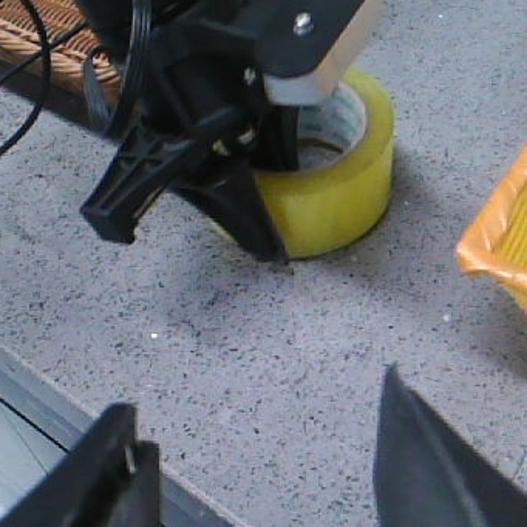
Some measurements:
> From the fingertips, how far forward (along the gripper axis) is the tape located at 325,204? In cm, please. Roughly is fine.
around 26 cm
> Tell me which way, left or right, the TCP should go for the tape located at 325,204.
right
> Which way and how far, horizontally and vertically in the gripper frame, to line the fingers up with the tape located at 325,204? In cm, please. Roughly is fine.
right: 3 cm, then down: 4 cm
